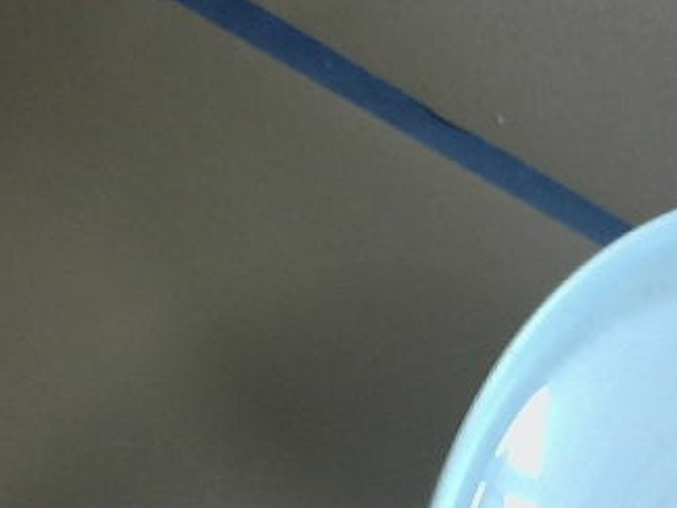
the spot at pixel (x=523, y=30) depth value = 260 mm
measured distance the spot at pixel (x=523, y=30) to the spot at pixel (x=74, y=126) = 121 mm
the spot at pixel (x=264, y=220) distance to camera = 246 mm
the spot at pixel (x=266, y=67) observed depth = 242 mm
